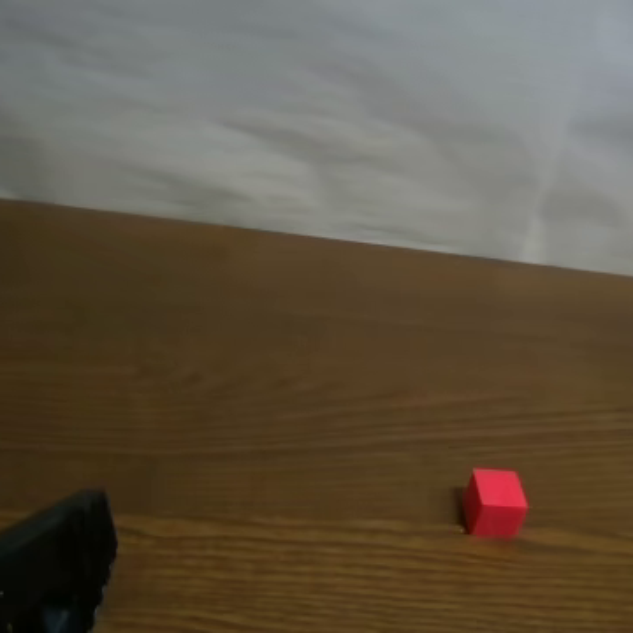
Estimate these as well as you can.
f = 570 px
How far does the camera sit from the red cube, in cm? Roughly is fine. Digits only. 30
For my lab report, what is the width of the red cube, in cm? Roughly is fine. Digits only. 3
